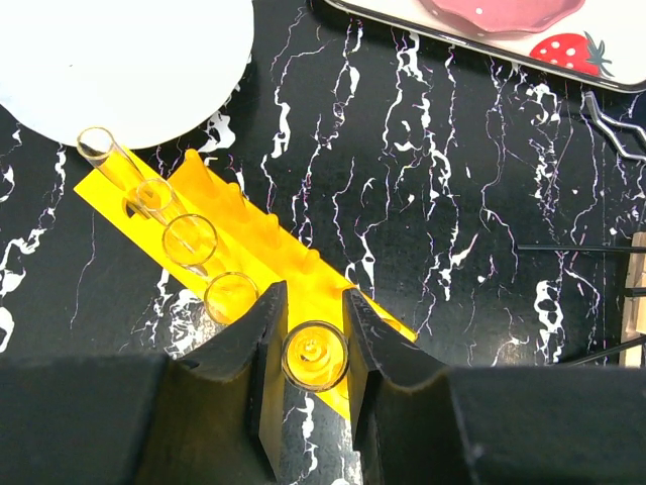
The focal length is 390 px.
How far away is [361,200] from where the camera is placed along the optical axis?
1.100ft

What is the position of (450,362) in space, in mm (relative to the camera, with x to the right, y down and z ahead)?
(102, 94, 317)

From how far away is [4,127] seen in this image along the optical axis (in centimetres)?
31.8

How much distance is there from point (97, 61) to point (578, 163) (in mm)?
434

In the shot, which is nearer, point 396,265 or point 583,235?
point 396,265

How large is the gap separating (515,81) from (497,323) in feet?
0.754

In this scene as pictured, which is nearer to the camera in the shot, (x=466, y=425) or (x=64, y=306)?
(x=466, y=425)

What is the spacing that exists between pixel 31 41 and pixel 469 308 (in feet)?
1.343

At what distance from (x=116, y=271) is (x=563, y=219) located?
382 millimetres

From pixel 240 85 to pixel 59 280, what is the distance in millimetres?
217

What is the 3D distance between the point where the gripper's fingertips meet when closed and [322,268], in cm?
15.9

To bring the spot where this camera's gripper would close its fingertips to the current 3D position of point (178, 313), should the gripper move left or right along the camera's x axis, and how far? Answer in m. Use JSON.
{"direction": "left", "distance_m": 0.111}

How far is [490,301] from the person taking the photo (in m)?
0.329

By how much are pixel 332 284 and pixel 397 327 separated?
0.059m

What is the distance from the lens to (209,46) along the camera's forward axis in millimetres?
318

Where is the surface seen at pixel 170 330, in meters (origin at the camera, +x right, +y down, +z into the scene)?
(-0.119, 0.065, 0.301)

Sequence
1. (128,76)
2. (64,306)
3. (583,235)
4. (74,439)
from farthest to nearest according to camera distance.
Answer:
(583,235)
(128,76)
(64,306)
(74,439)

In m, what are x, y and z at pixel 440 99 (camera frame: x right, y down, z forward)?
(0.107, -0.135, 0.361)

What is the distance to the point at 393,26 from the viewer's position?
371mm

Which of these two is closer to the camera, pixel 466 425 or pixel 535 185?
pixel 466 425

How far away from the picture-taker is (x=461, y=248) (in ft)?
1.102

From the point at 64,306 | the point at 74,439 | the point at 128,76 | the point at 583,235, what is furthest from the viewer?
the point at 583,235

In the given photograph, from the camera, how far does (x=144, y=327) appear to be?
0.983 ft

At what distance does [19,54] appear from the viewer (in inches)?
11.69

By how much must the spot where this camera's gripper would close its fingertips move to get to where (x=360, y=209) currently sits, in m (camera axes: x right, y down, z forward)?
(0.033, -0.050, 0.185)

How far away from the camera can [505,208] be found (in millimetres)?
346

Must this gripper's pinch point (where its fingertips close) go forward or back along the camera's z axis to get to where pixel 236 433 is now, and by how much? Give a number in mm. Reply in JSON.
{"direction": "back", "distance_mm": 92}
